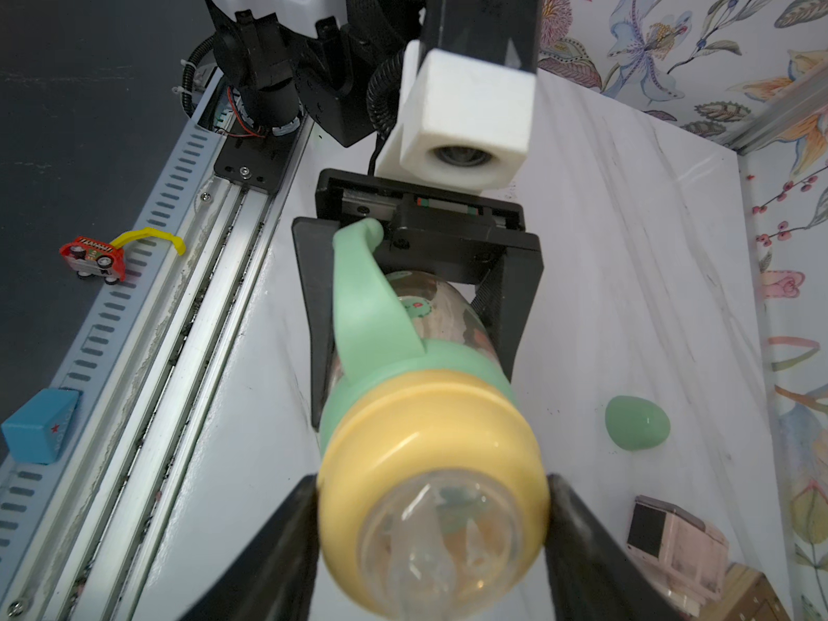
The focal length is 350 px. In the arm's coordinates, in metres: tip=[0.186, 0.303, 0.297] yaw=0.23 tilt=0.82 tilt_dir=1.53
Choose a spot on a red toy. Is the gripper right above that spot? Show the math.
Red toy: pixel (93, 258)
Spot straight below the gripper: (432, 499)
Offset right in the image ~ -0.246 m
Offset up in the image ~ 0.148 m
Image right, in the arm's axes = (cos(yaw), sin(yaw)) = (cos(0.23), sin(0.23)) = (0.974, 0.228)
Image up, in the arm's axes = (-sin(yaw), cos(yaw)) = (-0.228, 0.974)
Move = offset right * image right + offset up * image up = -0.246 * (0.974, 0.228) + 0.148 * (-0.228, 0.974) = (-0.273, 0.088) m
Target = tip + move = (0.186, 0.303) + (-0.273, 0.088) = (-0.087, 0.391) m
Distance to move = sqrt((-0.273)**2 + 0.088**2) = 0.287 m
Lined up (within 0.02 m)? 0.287 >= 0.02, so no
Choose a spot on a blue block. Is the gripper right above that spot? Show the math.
Blue block: pixel (39, 425)
Spot straight below the gripper: (432, 499)
Offset right in the image ~ -0.247 m
Offset up in the image ~ 0.014 m
Image right, in the arm's axes = (cos(yaw), sin(yaw)) = (cos(0.23), sin(0.23)) = (0.974, 0.228)
Image up, in the arm's axes = (-sin(yaw), cos(yaw)) = (-0.228, 0.974)
Move = offset right * image right + offset up * image up = -0.247 * (0.974, 0.228) + 0.014 * (-0.228, 0.974) = (-0.244, -0.043) m
Target = tip + move = (0.186, 0.303) + (-0.244, -0.043) = (-0.058, 0.260) m
Distance to move = sqrt((-0.244)**2 + (-0.043)**2) = 0.248 m
Lined up (within 0.02 m)? 0.248 >= 0.02, so no
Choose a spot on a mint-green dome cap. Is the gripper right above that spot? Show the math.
Mint-green dome cap: pixel (638, 422)
Spot straight below the gripper: (432, 499)
Offset right in the image ~ 0.312 m
Offset up in the image ~ 0.021 m
Image right, in the arm's axes = (cos(yaw), sin(yaw)) = (cos(0.23), sin(0.23)) = (0.974, 0.228)
Image up, in the arm's axes = (-sin(yaw), cos(yaw)) = (-0.228, 0.974)
Move = offset right * image right + offset up * image up = 0.312 * (0.974, 0.228) + 0.021 * (-0.228, 0.974) = (0.299, 0.092) m
Target = tip + move = (0.186, 0.303) + (0.299, 0.092) = (0.485, 0.395) m
Distance to move = sqrt(0.299**2 + 0.092**2) = 0.313 m
Lined up (within 0.02 m)? 0.313 >= 0.02, so no
